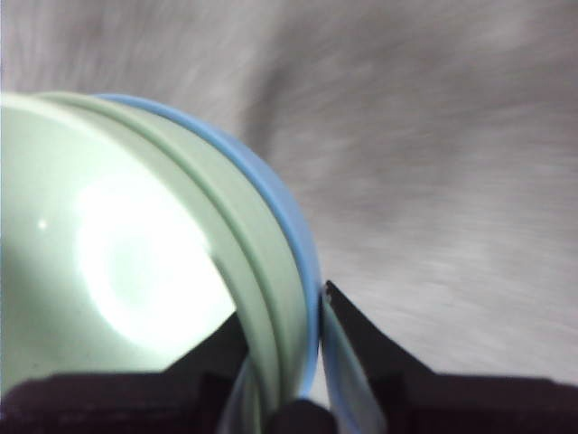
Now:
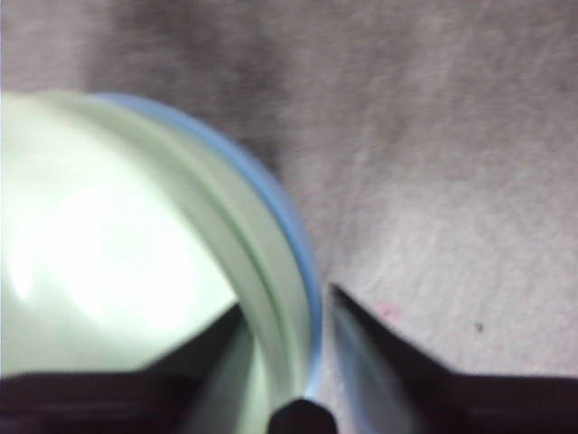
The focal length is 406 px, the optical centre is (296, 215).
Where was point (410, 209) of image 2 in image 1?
out of view
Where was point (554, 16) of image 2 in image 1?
out of view
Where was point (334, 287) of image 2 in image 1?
on the gripper
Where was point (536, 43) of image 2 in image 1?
out of view
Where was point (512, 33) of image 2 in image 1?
out of view
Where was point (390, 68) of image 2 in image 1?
out of view
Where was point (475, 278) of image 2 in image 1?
out of view
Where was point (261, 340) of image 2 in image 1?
moved
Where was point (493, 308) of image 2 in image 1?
out of view
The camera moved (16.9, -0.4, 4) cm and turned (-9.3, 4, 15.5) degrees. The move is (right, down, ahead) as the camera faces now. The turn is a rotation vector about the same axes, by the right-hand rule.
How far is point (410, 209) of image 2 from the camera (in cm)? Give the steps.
Match in image 1: out of view, so can't triangulate
Depth: about 16.0 cm
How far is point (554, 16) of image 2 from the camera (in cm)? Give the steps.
Match in image 1: out of view, so can't triangulate
Depth: about 13.1 cm
